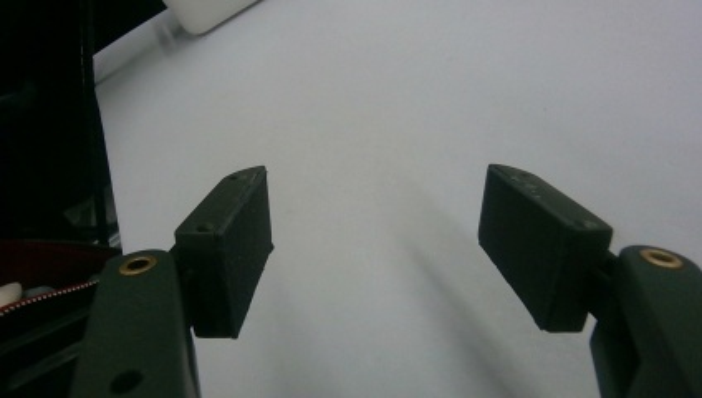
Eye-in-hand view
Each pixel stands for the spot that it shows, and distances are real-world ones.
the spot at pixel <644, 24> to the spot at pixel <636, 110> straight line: 6.7 centimeters
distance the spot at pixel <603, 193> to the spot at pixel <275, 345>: 15.6 centimeters
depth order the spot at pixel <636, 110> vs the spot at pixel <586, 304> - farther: the spot at pixel <636, 110>
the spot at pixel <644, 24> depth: 19.5 centimeters
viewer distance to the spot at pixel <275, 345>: 16.1 centimeters
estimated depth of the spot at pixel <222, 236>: 7.4 centimeters
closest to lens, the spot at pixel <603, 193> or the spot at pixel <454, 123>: the spot at pixel <603, 193>
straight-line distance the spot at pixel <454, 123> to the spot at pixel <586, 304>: 13.9 centimeters
